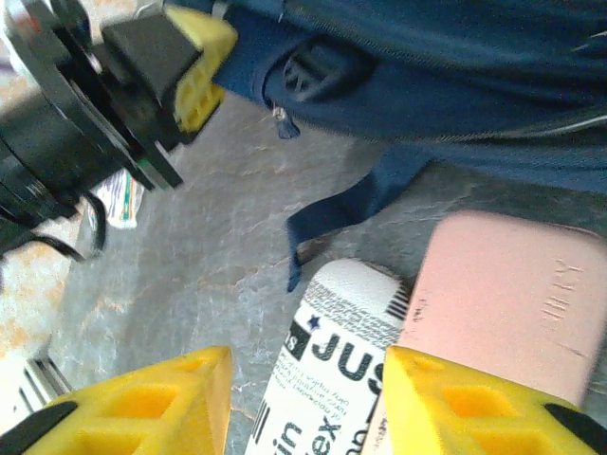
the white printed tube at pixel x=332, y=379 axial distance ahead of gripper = 0.06 m.
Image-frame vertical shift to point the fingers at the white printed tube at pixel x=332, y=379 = Down.
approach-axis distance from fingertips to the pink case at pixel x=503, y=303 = 0.05 m.
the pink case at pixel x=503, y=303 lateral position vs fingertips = 0.08 m to the right.
